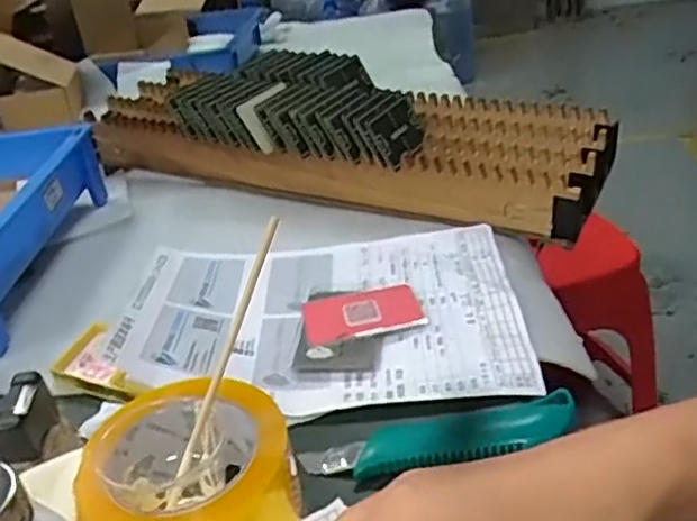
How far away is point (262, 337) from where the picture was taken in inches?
21.04

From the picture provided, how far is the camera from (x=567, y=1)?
2404mm

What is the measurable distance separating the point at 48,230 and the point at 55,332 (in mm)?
108

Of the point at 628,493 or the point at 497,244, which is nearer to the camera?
the point at 628,493

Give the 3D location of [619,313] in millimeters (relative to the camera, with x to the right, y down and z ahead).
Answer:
(411, 81, 1089)

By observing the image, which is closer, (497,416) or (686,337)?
(497,416)

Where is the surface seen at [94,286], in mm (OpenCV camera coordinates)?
(-239, 25, 678)

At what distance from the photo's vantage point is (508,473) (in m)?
0.279

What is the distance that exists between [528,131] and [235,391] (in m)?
0.422

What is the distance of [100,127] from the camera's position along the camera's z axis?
0.804 metres

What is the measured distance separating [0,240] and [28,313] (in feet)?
0.282

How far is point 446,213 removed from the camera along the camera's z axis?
0.656 m

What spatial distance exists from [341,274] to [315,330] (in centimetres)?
7.9

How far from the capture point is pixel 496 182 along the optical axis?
24.16 inches

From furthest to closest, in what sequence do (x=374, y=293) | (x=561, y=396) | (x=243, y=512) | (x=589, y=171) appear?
1. (x=589, y=171)
2. (x=374, y=293)
3. (x=561, y=396)
4. (x=243, y=512)

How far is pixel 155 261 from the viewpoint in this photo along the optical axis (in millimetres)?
621

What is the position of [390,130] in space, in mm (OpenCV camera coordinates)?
(38, -118, 653)

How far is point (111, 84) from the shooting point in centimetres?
105.4

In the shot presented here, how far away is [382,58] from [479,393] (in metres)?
0.718

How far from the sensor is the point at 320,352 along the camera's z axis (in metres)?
0.503

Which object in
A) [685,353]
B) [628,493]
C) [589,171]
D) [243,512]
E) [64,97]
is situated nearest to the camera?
[628,493]

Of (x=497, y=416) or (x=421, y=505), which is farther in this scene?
(x=497, y=416)

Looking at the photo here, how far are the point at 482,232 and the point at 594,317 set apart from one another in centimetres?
55.1
